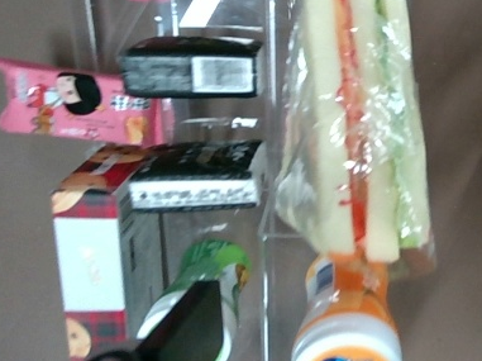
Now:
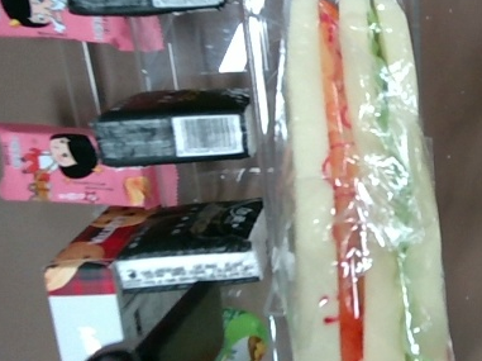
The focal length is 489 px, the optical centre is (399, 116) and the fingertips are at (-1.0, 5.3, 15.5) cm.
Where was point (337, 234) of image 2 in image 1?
[349, 143]
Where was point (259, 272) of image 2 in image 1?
[257, 199]
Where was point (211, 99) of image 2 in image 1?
[224, 45]
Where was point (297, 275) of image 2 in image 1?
[318, 171]
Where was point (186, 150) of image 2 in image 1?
[202, 86]
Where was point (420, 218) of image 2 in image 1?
[412, 137]
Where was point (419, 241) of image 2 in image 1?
[410, 153]
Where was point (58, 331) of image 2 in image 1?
[60, 250]
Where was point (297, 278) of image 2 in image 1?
[318, 173]
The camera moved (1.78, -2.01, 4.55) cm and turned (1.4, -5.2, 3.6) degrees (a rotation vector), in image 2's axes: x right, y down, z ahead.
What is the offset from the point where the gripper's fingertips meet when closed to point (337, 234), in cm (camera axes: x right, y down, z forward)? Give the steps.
Match in image 1: (349, 143)
Lens distortion: small
Without the rotation = (349, 143) rotated by (-1.4, 5.2, -3.6) degrees = (396, 157)
Parallax in y = 157 - 234 = -77 px
Pixels from centre = 157 - 116 = 41 px
Depth = (focal length · move down - pixels from centre · move ahead) / parallax = (489 · (-2.01) - 41 · 4.55) / (-77) = (-982.89 - 186.55) / (-77) = -1169.44 / (-77) = 15.2 cm
Right of the camera = (x - centre x) · depth / focal length = (337 - 399) · 15.2 / 489 = -1.9 cm
Down from the camera = (y - centre y) · depth / focal length = (234 - 116) · 15.2 / 489 = 3.7 cm
From the fingertips = (right, down, depth) - fingertips = (-1.9, 3.7, 15.2) - (-1.0, 5.3, 15.5) = (-0.9, -1.6, -0.3) cm
Between the fingers? maybe
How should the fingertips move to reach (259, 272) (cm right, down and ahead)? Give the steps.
Match in image 1: (257, 199)
Lens distortion: small
Without the rotation = (257, 199) rotated by (-1.4, 5.2, -3.6) degrees = (309, 217)
Parallax in y = 217 - 272 = -55 px
Pixels from centre = 217 - 116 = 101 px
Depth = (focal length · move down - pixels from centre · move ahead) / parallax = (489 · (-2.01) - 101 · 4.55) / (-55) = (-982.89 - 459.55) / (-55) = -1442.44 / (-55) = 26.2 cm
Right of the camera = (x - centre x) · depth / focal length = (259 - 399) · 26.2 / 489 = -7.5 cm
Down from the camera = (y - centre y) · depth / focal length = (272 - 116) · 26.2 / 489 = 8.4 cm
From the fingertips = (right, down, depth) - fingertips = (-7.5, 8.4, 26.2) - (-1.0, 5.3, 15.5) = (-6.5, 3.1, 10.7) cm
Between the fingers? no
